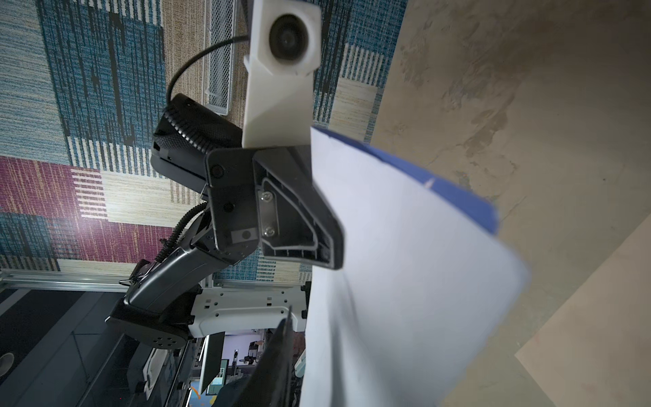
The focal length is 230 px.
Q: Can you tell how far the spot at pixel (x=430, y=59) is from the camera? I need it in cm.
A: 38.6
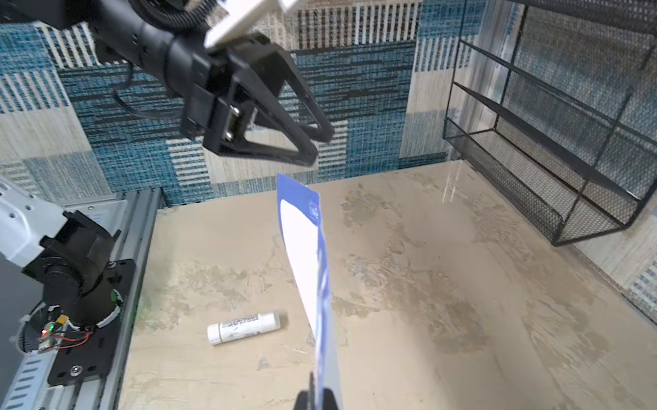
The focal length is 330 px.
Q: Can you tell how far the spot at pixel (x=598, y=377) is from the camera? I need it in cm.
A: 40.5
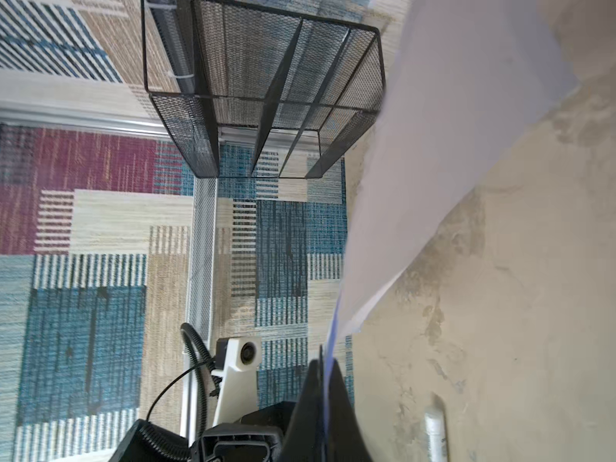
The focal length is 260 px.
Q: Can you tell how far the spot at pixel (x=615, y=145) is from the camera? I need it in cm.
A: 18.2
